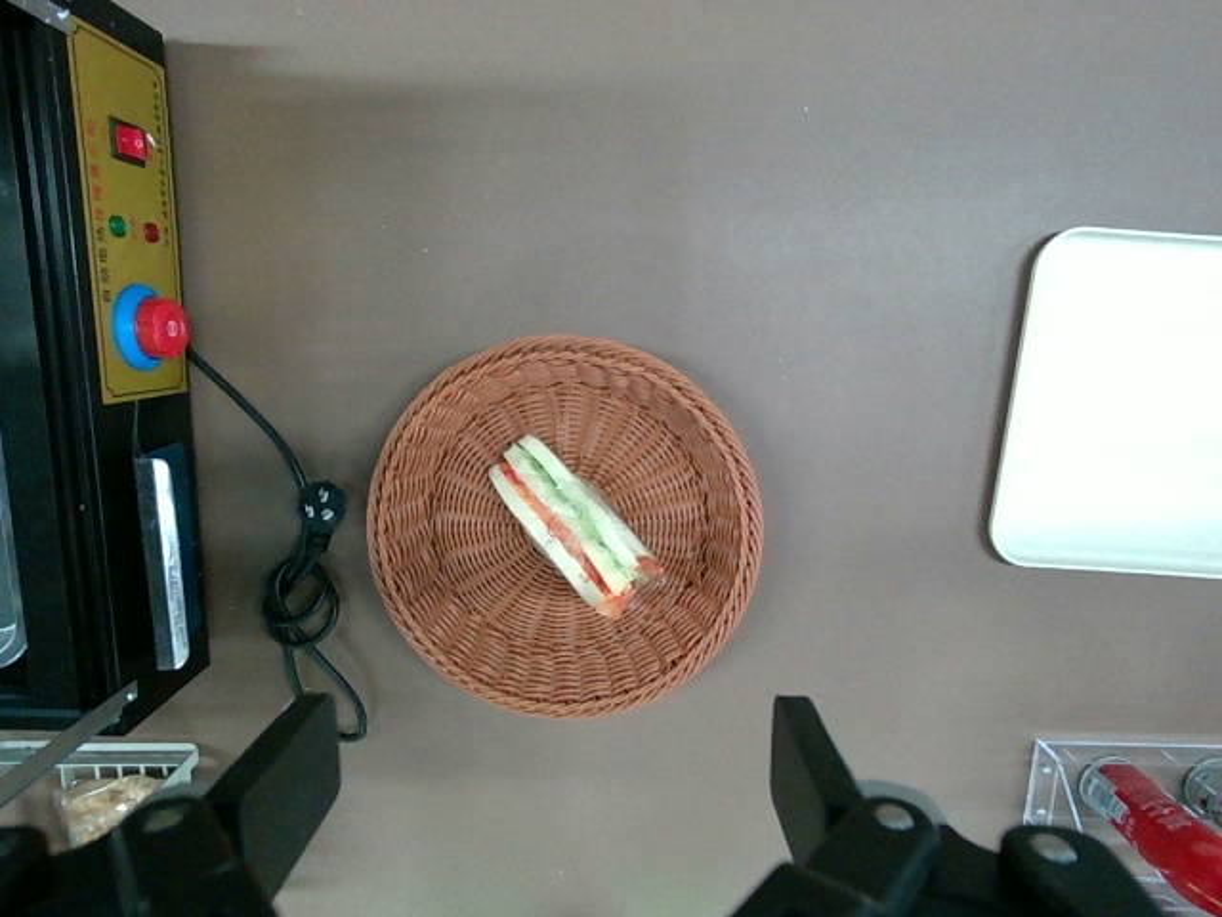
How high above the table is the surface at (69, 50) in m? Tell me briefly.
It's 0.118 m up.

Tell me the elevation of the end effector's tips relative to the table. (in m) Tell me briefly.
The tips are 0.434 m up.

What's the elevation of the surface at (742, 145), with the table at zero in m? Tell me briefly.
Its height is 0.000 m.

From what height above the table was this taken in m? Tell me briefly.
It's 0.584 m up.

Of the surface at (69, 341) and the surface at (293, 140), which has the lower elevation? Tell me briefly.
It's the surface at (293, 140).

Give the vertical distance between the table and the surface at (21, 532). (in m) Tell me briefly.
Its height is 0.146 m.

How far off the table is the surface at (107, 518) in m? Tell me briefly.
Its height is 0.124 m.

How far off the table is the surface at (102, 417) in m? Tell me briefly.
Its height is 0.120 m.

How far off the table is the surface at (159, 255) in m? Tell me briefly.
Its height is 0.039 m.

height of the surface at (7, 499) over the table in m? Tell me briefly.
It's 0.128 m up.

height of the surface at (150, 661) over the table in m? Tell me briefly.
It's 0.095 m up.

